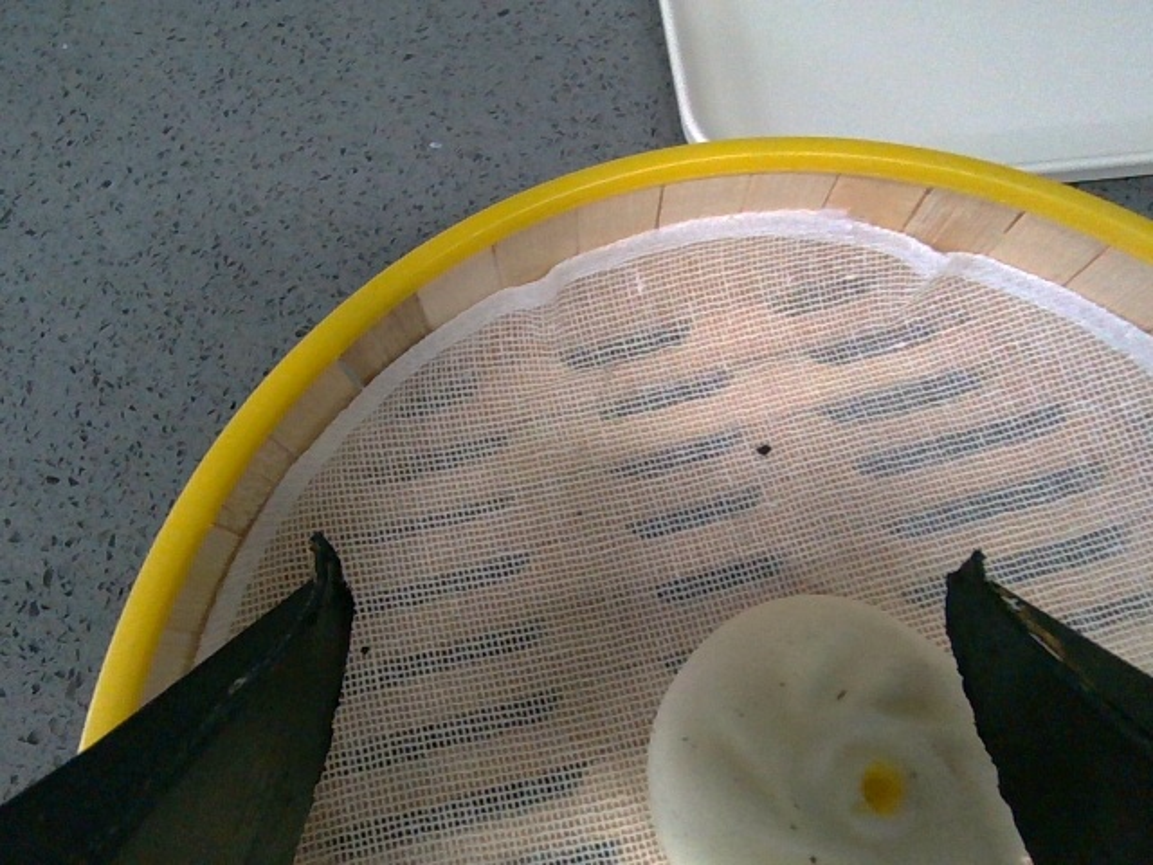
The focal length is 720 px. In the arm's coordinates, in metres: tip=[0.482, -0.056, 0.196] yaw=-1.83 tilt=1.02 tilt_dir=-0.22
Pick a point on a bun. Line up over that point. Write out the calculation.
Bun: pixel (820, 739)
Going straight down, the gripper lands at: (630, 655)
Error right in the image ≈ 0.027 m
Error up in the image ≈ -0.018 m
Image right, in the arm's axes = (cos(yaw), sin(yaw)) = (cos(-1.83), sin(-1.83)) = (-0.256, -0.967)
Image up, in the arm's axes = (-sin(yaw), cos(yaw)) = (0.967, -0.256)
Move = error right × image right + error up × image up = 0.027 × (-0.256, -0.967) + (-0.018) × (0.967, -0.256) = (-0.024, -0.022) m
Target = tip + move = (0.482, -0.056) + (-0.024, -0.022) = (0.458, -0.078) m
Length of the move = √((-0.024)² + (-0.022)²) = 0.033 m
Lined up before the move (within 0.02 m)? 0.033 ≥ 0.02, so no
